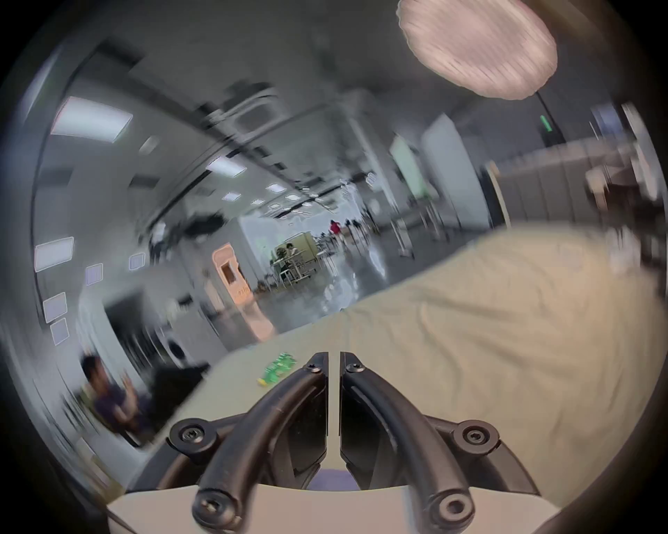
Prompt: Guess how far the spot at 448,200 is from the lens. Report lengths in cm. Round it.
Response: 312 centimeters from the camera.

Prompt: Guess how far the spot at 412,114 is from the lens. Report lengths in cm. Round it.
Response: 489 centimeters from the camera.

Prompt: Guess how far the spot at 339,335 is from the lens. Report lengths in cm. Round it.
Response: 77 centimeters from the camera.

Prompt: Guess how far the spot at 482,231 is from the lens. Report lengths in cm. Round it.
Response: 237 centimeters from the camera.

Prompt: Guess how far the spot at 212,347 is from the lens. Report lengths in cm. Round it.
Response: 217 centimeters from the camera.

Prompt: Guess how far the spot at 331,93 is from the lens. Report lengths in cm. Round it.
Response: 382 centimeters from the camera.

